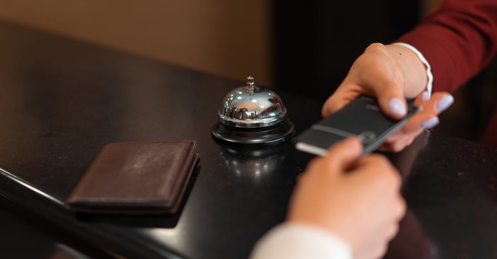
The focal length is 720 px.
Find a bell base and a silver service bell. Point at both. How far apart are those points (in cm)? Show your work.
Bell base: pixel (254, 134), depth: about 73.5 cm
Silver service bell: pixel (252, 117), depth: about 73.1 cm
Gap in the image plane: about 1.8 cm
Depth gap = 73.5 - 73.1 = 0.4 cm
Distance = sqrt(gap in the image plane^2 + depth gap^2) = sqrt(1.8^2 + 0.4^2) = 1.8 cm
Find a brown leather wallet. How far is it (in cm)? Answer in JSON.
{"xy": [136, 179], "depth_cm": 64.2}
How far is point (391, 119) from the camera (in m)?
0.642
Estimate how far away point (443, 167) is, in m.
0.698
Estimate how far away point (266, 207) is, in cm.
64.1
